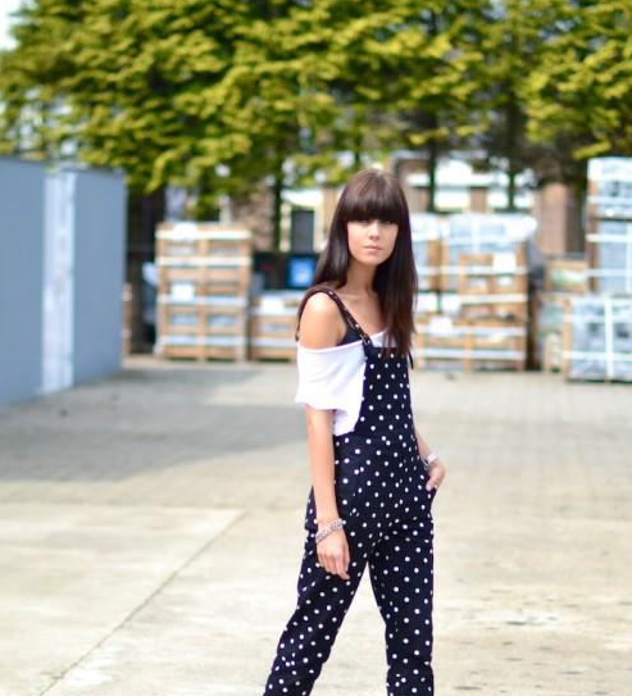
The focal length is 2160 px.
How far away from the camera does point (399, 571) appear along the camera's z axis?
5.32 m

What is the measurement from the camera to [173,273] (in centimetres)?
2863

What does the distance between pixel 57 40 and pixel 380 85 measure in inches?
186

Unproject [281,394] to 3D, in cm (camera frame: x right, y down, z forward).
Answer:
(-37, 49, 2285)

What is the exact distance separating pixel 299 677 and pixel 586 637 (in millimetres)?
3270

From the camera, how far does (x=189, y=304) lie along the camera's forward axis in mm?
28812

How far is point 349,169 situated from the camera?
101 feet

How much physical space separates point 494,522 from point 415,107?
19081 mm

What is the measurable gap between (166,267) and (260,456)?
12887 mm

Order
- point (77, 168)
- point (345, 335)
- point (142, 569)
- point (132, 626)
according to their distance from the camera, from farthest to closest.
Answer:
point (77, 168), point (142, 569), point (132, 626), point (345, 335)

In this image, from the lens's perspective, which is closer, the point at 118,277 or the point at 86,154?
the point at 118,277

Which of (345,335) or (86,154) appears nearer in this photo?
(345,335)

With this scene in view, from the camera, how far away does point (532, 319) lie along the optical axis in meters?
27.7

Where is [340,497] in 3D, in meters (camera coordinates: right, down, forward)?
(0.06, 0.37, 5.29)

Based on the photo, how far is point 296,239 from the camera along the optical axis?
5099 centimetres

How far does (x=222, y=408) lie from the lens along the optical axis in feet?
68.3

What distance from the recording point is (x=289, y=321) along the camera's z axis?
94.3 feet

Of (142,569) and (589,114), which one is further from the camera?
(589,114)

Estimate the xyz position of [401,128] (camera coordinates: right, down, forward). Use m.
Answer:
(1.24, -3.17, 31.29)

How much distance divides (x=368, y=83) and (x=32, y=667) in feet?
77.8

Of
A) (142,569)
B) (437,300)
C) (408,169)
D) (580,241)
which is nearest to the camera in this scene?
(142,569)

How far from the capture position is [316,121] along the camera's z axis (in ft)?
99.4

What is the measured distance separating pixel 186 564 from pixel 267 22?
70.0 feet
